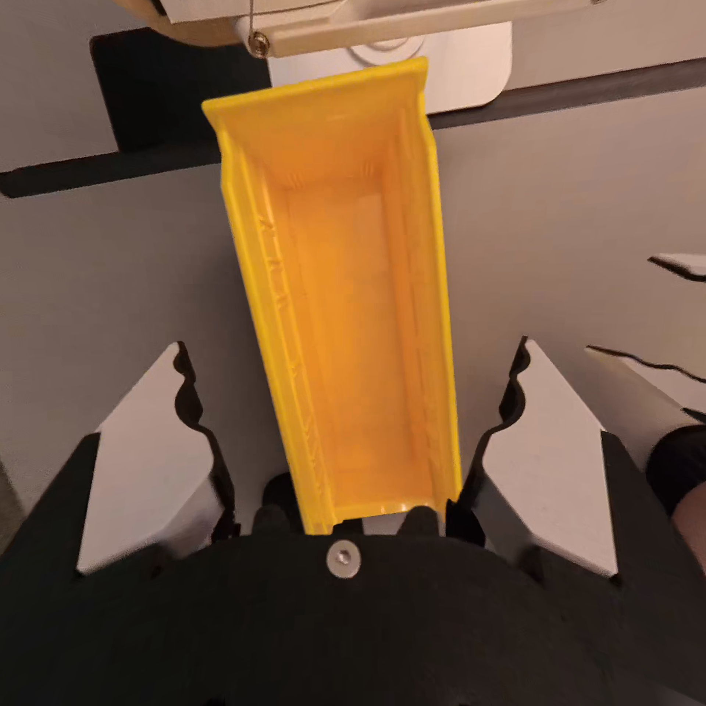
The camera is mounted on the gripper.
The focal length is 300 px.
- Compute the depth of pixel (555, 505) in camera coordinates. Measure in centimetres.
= 6.2
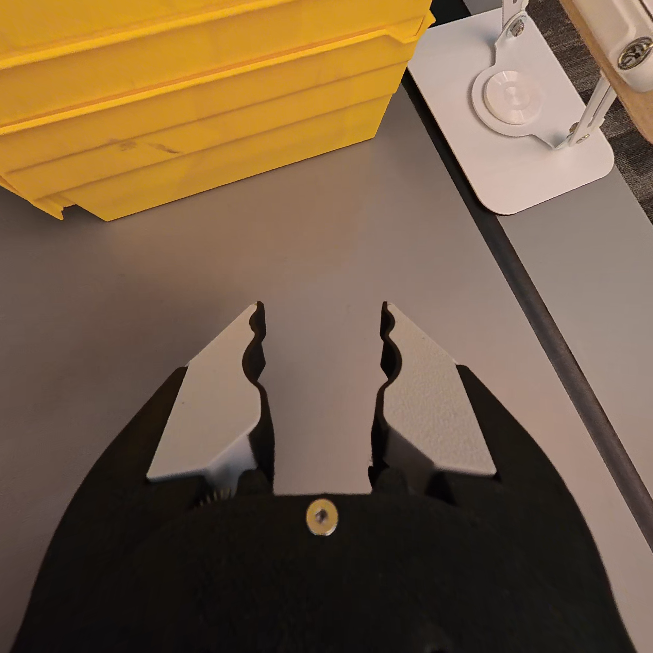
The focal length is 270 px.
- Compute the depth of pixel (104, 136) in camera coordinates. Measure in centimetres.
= 16.5
